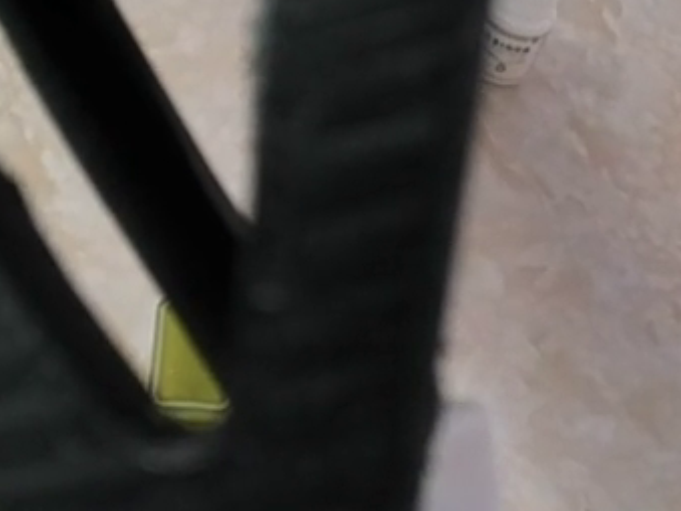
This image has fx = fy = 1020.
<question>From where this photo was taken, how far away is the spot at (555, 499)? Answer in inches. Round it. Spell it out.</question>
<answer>Fifteen inches.</answer>
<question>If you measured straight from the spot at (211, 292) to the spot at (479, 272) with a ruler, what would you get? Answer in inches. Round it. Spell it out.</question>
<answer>Thirteen inches.</answer>
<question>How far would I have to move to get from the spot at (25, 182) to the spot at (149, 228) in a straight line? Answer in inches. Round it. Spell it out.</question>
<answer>Thirteen inches.</answer>
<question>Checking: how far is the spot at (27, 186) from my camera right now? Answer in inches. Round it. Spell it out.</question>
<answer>Sixteen inches.</answer>
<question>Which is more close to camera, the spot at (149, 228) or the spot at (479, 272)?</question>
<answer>The spot at (149, 228).</answer>
